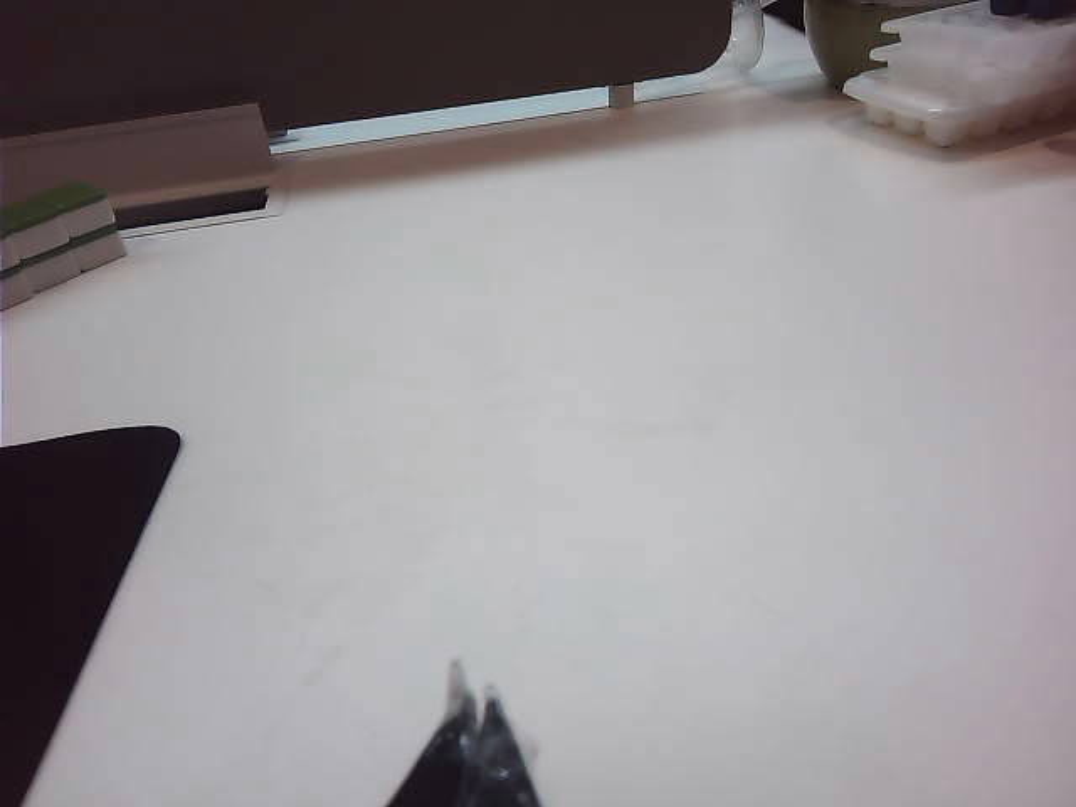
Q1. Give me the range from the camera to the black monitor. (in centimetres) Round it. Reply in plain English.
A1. Close to 59 cm.

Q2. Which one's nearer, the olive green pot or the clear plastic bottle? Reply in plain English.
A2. Closer: the olive green pot

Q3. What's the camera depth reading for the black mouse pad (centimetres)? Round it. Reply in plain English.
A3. It's about 31 cm away.

